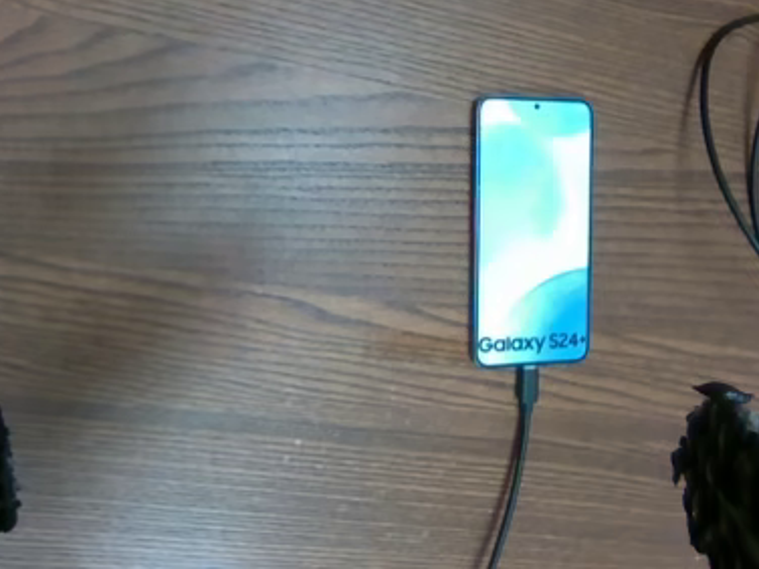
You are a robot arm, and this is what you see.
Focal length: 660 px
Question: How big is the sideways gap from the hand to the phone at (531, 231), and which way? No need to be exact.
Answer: right 0.12m

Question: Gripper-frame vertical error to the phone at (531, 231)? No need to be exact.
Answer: down 0.11m

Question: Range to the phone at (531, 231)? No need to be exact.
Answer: 0.39m

